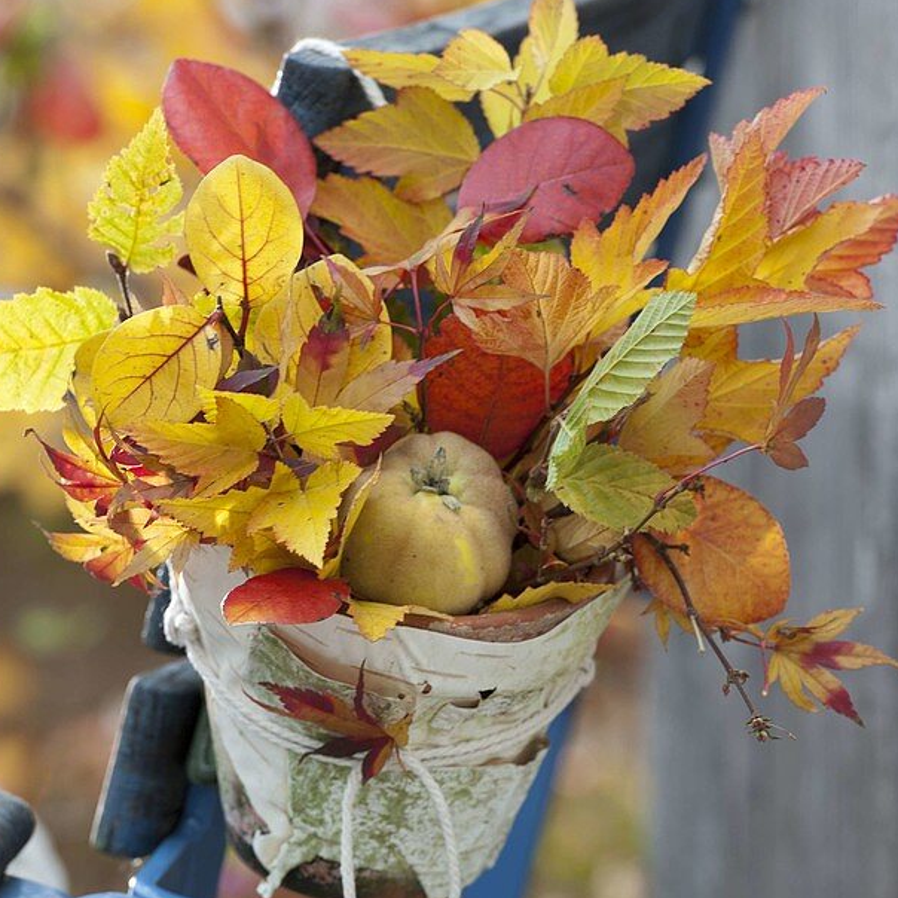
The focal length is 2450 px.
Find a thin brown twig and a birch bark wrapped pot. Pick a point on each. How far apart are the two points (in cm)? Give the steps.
Thin brown twig: at (715, 645), depth ~ 89.0 cm
Birch bark wrapped pot: at (406, 675), depth ~ 89.1 cm
Difference across the image ~ 11.3 cm
Depth difference = 89.1 - 89.0 = 0.1 cm
Total distance = sqrt(difference across the image**2 + depth difference**2) = sqrt(11.3**2 + 0.1**2) = 11.3 cm
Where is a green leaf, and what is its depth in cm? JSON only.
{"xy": [20, 348], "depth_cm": 87.7}
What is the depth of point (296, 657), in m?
0.903
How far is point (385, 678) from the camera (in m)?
0.895
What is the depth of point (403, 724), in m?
0.899
